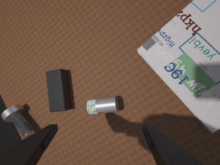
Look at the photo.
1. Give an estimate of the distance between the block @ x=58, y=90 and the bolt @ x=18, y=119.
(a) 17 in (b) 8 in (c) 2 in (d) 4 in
d
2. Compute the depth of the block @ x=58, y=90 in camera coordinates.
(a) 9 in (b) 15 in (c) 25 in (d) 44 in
a
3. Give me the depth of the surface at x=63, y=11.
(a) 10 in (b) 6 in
a
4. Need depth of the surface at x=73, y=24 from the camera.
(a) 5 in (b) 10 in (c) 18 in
b
